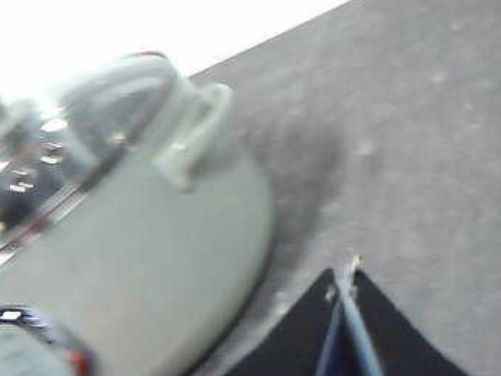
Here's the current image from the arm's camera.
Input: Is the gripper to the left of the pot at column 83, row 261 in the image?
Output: No
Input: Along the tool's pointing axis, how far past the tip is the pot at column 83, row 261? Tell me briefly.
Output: 175 mm or so.
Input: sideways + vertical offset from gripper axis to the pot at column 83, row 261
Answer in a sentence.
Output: It's 129 mm to the left and 96 mm down in the gripper's frame.
